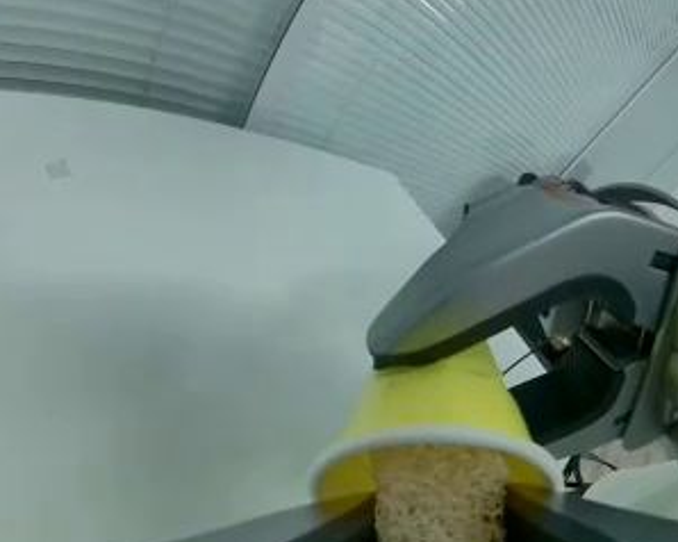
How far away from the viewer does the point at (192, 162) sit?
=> Around 38.2 cm
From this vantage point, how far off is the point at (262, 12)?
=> Around 43.9 cm
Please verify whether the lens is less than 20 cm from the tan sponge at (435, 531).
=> Yes
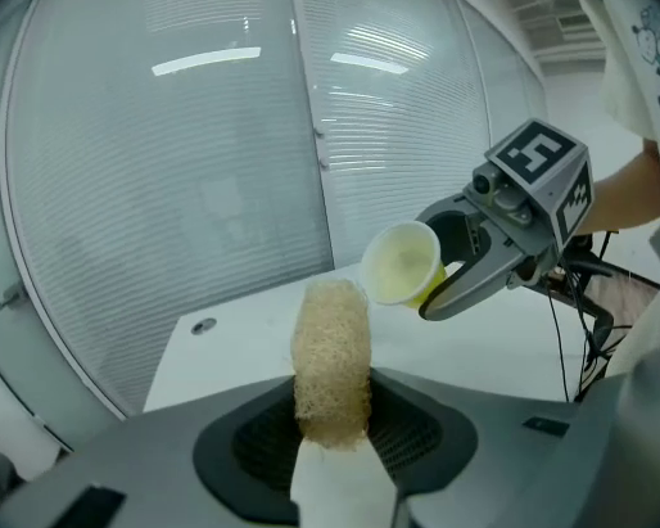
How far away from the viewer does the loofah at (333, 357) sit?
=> Around 8.6 cm
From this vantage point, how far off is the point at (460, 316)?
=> Around 31.4 cm
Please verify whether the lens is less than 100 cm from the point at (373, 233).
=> Yes
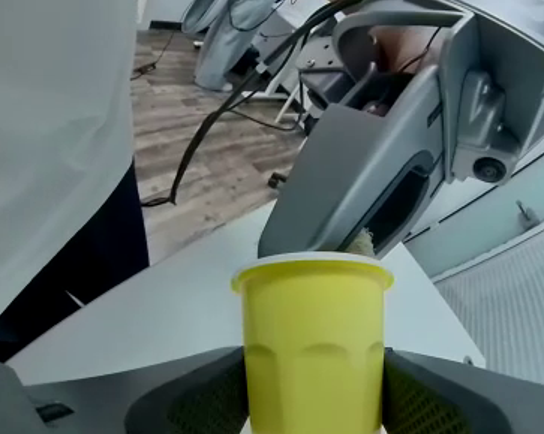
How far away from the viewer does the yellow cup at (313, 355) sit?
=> Around 6.2 cm
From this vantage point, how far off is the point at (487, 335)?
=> Around 42.1 cm
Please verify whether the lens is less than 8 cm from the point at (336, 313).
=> Yes
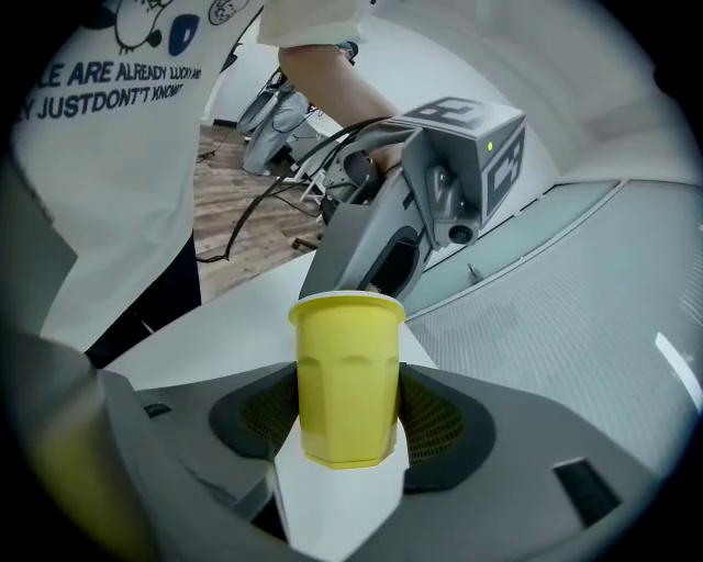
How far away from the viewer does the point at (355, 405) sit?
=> Around 6.1 cm
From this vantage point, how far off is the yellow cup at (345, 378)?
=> Around 6.4 cm
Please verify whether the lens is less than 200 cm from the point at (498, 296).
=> Yes
